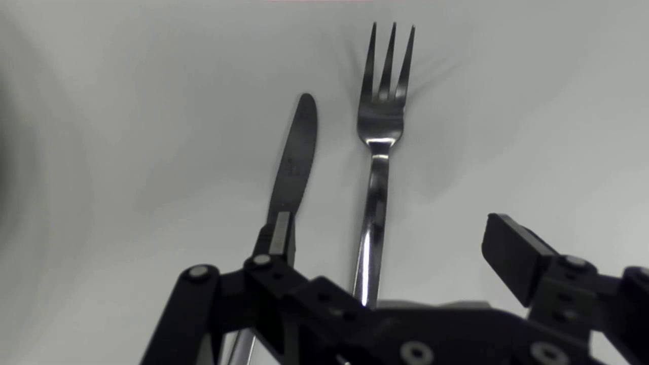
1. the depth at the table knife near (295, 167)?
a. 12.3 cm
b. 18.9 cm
b. 18.9 cm
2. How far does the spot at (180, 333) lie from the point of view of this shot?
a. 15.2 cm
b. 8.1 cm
b. 8.1 cm
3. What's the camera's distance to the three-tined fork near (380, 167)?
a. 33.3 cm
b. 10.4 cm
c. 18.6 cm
c. 18.6 cm
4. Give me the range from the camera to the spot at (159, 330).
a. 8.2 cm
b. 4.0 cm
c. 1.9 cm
a. 8.2 cm
